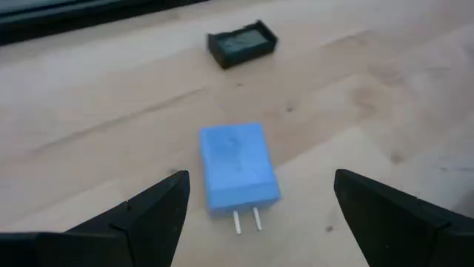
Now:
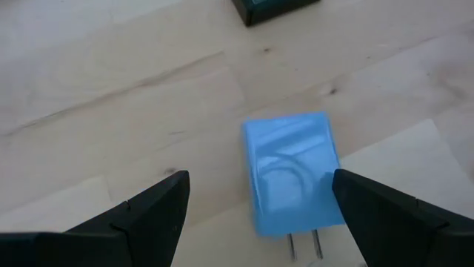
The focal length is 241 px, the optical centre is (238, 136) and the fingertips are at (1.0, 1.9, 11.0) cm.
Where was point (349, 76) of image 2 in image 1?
[298, 99]
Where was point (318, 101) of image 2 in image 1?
[279, 117]
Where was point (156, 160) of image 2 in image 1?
[156, 166]
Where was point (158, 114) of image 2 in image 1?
[159, 132]
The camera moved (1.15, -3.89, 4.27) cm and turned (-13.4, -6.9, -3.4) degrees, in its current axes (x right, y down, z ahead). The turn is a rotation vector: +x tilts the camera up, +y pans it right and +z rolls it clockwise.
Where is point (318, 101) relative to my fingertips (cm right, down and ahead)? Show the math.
Match in image 1: (279, 117)
Lens distortion: small
With the camera's turn undone = (279, 117) rotated by (13.4, 6.9, 3.4) degrees = (315, 60)
Shift in y = 60 - 101 = -41 px
Pixels from centre = 60 - 136 = -76 px
Depth = (focal length * move down - pixels from centre * move ahead) / shift = (241 * (-3.89) - (-76) * 4.27) / (-41) = (-937.49 - (-324.52)) / (-41) = -612.97 / (-41) = 15.0 cm
Right of the camera = (x - centre x) * depth / focal length = (318 - 238) * 15.0 / 241 = 5.0 cm
Down from the camera = (y - centre y) * depth / focal length = (101 - 136) * 15.0 / 241 = -2.2 cm
From the fingertips = (right, down, depth) - fingertips = (5.0, -2.2, 15.0) - (1.0, 1.9, 11.0) = (4.0, -4.1, 4.0) cm
Would the fingertips close on that exact spot? no
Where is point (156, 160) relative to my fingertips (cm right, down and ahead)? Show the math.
Match in image 1: (156, 166)
Lens distortion: small
With the camera's turn undone = (156, 166) rotated by (13.4, 6.9, 3.4) degrees = (187, 105)
Shift in y = 105 - 160 = -55 px
Pixels from centre = 105 - 136 = -31 px
Depth = (focal length * move down - pixels from centre * move ahead) / shift = (241 * (-3.89) - (-31) * 4.27) / (-55) = (-937.49 - (-132.37)) / (-55) = -805.12 / (-55) = 14.6 cm
Right of the camera = (x - centre x) * depth / focal length = (156 - 238) * 14.6 / 241 = -5.0 cm
Down from the camera = (y - centre y) * depth / focal length = (160 - 136) * 14.6 / 241 = 1.5 cm
From the fingertips = (right, down, depth) - fingertips = (-5.0, 1.5, 14.6) - (1.0, 1.9, 11.0) = (-6.0, -0.4, 3.6) cm
Would the fingertips close on that exact spot? no
